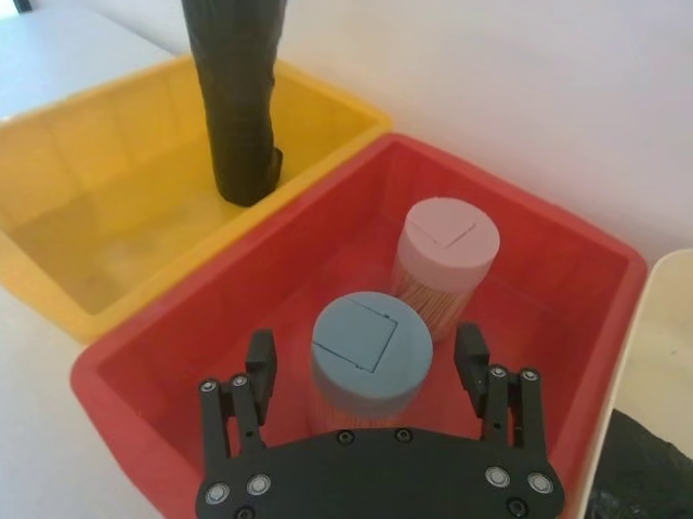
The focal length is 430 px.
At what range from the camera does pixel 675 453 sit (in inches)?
7.35

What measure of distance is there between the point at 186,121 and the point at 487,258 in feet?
0.887

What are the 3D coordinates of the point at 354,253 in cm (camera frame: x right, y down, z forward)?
(0.4, -0.4, 30.5)

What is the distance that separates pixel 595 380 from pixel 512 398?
5.8 centimetres

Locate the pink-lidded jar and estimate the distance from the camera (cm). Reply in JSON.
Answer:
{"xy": [446, 253], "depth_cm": 20.4}

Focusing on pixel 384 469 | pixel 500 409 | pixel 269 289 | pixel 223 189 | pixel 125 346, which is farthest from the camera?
pixel 223 189

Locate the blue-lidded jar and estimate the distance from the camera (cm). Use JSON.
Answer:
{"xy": [371, 353], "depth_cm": 16.3}

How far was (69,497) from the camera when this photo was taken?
0.199 meters

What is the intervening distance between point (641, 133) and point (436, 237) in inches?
5.66

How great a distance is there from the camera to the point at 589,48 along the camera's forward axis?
23.3 centimetres

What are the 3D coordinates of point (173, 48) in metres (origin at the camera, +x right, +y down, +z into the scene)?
(-0.200, -0.242, 0.483)

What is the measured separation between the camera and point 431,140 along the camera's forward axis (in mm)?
329

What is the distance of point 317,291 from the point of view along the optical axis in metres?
0.282

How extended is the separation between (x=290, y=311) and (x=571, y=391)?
160 mm

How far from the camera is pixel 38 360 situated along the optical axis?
0.777 feet

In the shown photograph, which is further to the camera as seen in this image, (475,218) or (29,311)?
(29,311)

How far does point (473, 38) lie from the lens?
0.267m

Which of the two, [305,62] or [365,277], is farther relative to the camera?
[305,62]

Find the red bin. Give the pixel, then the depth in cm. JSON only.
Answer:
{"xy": [563, 325], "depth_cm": 27.9}

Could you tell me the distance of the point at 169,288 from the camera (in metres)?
0.190
